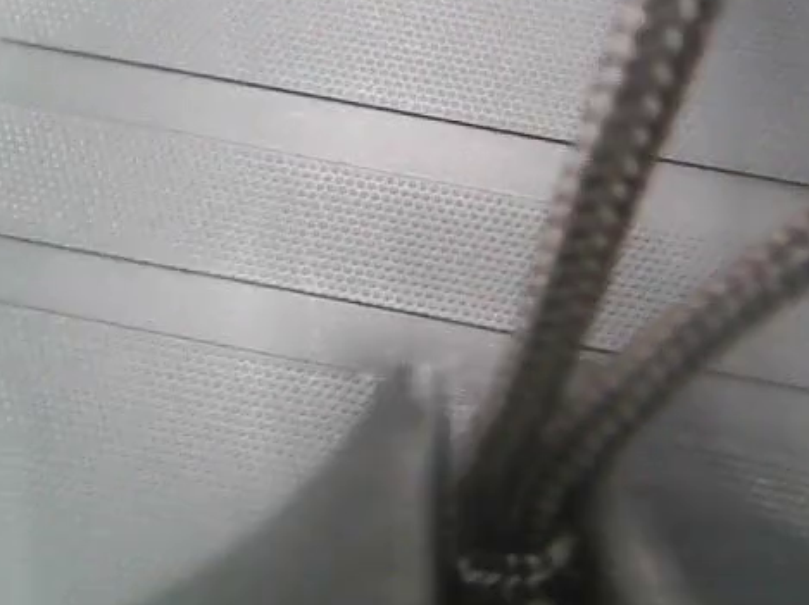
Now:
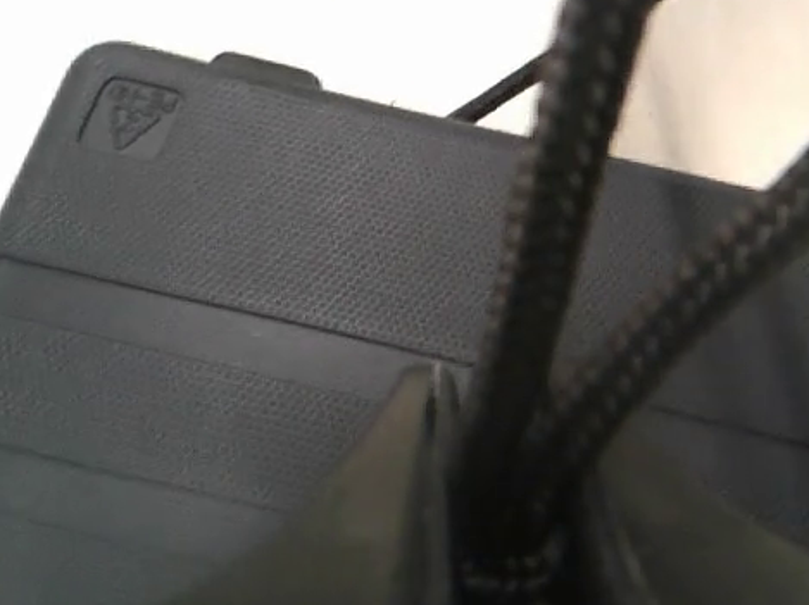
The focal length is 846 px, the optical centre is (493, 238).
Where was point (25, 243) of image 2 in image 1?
[27, 25]
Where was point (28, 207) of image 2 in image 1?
out of view
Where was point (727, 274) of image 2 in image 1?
on the gripper
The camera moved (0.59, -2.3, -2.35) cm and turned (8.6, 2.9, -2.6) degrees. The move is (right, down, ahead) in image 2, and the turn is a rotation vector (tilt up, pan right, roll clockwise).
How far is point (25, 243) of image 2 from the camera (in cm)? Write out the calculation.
Match in image 1: (27, 25)
Lens distortion: small
Corrected for the turn = (27, 25) rotated by (-8.6, -2.9, 2.6) degrees = (-9, 130)
Disparity in y = 130 - 243 = -113 px
Pixels from centre = 130 - 238 = -108 px
Depth = (focal length * move down - pixels from centre * move ahead) / disparity = (846 * (-2.3) - (-108) * (-2.35)) / (-113) = (-1945.8 - 253.8) / (-113) = -2199.6 / (-113) = 19.5 cm
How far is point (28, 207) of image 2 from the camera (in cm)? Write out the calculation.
Match in image 1: out of view, so can't triangulate
Estimated depth ~ 20.2 cm
